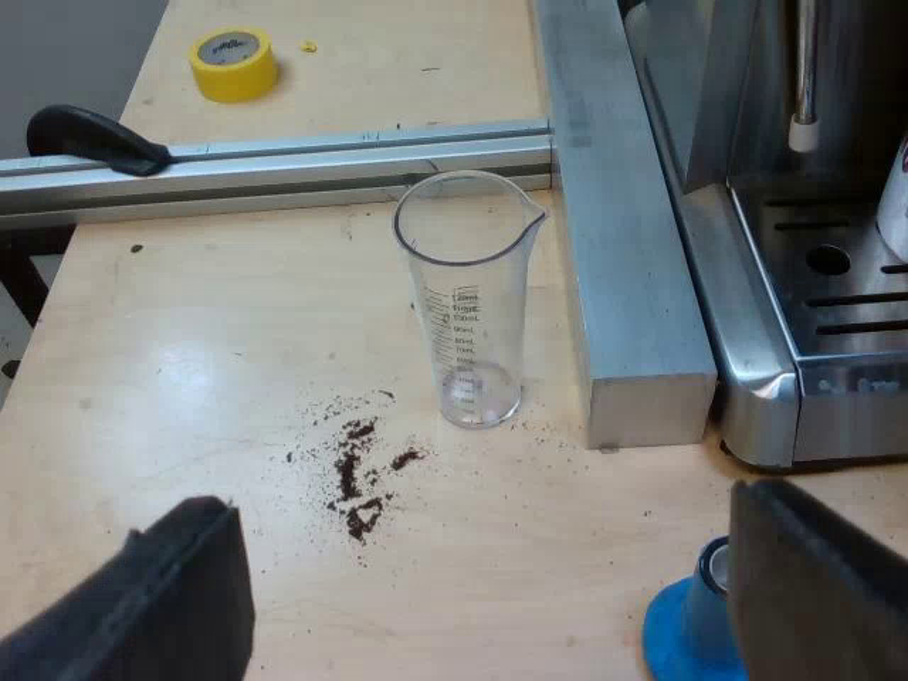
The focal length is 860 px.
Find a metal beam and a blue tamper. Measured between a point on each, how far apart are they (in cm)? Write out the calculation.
Metal beam: at (630, 213), depth ≈ 41.4 cm
Blue tamper: at (678, 639), depth ≈ 30.3 cm
Offset across the image ≈ 16.8 cm
Depth offset = 41.4 − 30.3 = 11.1 cm
Straight-line distance = √(offset across the image² + depth offset²) = √(16.8² + 11.1²) = 20.1 cm
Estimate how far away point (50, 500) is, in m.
0.386
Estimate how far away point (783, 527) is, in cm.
9.9
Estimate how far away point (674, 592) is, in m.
0.318
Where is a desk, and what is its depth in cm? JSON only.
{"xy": [170, 369], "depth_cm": 43.1}
